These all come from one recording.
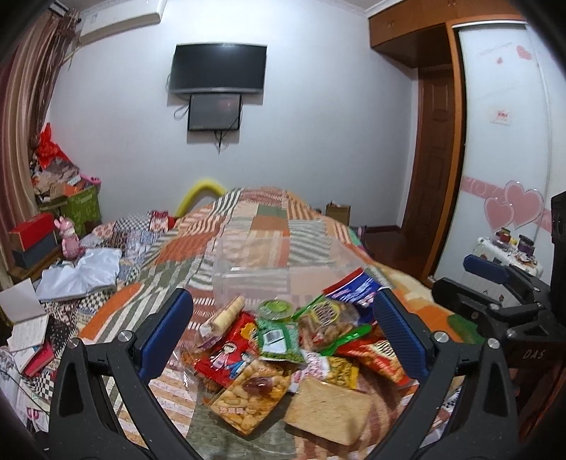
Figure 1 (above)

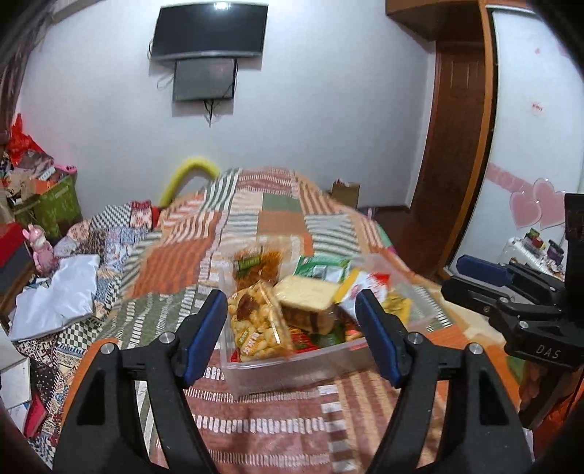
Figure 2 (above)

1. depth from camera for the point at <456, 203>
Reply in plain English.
The depth of the point at <456, 203> is 161.9 cm.
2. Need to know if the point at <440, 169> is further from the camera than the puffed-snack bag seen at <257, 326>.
Yes
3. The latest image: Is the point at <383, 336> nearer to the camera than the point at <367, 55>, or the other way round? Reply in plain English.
Of the two, the point at <367, 55> and the point at <383, 336>, the one nearest the camera is the point at <383, 336>.
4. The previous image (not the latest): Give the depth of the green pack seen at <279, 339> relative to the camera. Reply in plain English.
In camera coordinates, the green pack seen at <279, 339> has a depth of 22.7 cm.
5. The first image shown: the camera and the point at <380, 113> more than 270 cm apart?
No
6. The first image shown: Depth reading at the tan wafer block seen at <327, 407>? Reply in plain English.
The tan wafer block seen at <327, 407> appears at a camera distance of 14.4 cm.
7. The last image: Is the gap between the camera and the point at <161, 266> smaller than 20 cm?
No
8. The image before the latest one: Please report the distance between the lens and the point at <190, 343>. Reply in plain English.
Seen from the camera, the point at <190, 343> lies at a depth of 25.4 cm.
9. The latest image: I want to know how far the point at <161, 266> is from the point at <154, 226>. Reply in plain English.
From the point at <161, 266> to the point at <154, 226> it is 53.4 cm.
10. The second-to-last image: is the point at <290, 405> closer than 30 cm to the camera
Yes
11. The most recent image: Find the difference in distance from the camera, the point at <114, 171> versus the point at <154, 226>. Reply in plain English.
The distance from the camera to the point at <114, 171> exceeds that to the point at <154, 226> by 33.4 cm.
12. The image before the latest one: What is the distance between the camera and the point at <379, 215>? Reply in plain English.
Along the camera's viewing axis, the point at <379, 215> is 227.6 cm out.
